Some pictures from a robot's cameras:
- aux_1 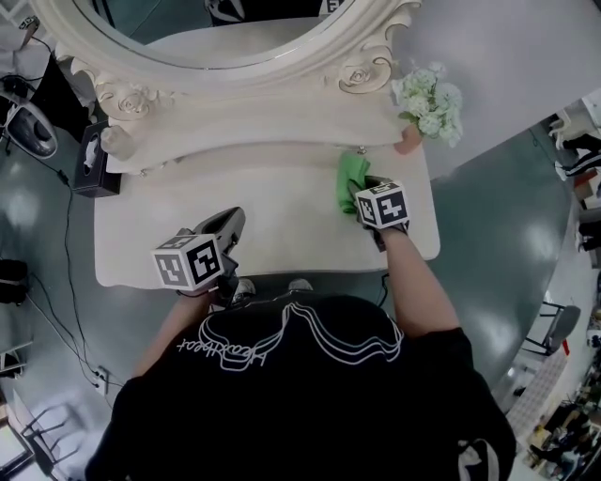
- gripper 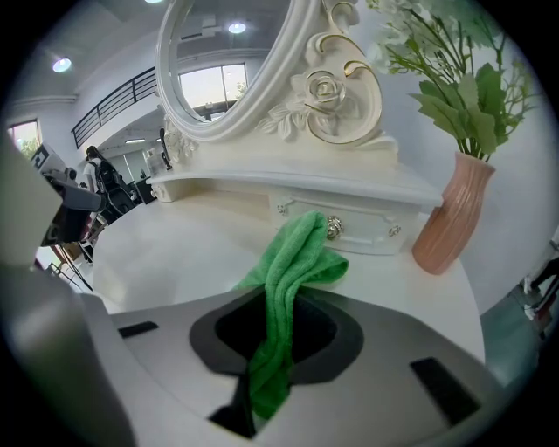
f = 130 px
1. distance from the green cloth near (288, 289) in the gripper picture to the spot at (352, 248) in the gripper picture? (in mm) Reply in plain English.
About 95 mm apart.
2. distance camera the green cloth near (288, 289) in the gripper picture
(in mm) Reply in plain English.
Its depth is about 86 mm.
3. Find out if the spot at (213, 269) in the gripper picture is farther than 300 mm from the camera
nope
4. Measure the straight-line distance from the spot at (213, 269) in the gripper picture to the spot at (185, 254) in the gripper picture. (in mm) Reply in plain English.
Estimated: 64 mm.
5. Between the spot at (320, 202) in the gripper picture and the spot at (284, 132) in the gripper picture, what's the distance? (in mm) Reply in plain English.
167 mm
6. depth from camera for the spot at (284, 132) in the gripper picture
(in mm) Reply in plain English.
Close to 210 mm.
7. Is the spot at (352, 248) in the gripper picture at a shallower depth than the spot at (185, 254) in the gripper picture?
yep
